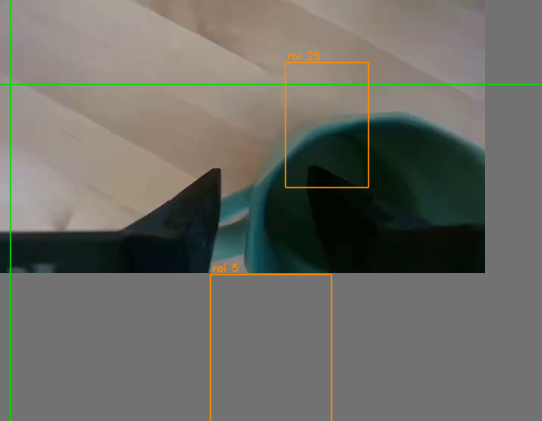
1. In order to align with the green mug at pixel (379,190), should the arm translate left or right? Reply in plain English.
The lateral correction needed for the green mug at pixel (379,190) is to the right.
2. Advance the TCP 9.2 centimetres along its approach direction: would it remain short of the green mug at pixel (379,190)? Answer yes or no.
No.
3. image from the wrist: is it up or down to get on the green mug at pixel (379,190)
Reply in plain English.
Per the wrist feed, pointing the jaws at the green mug at pixel (379,190) needs a move down.
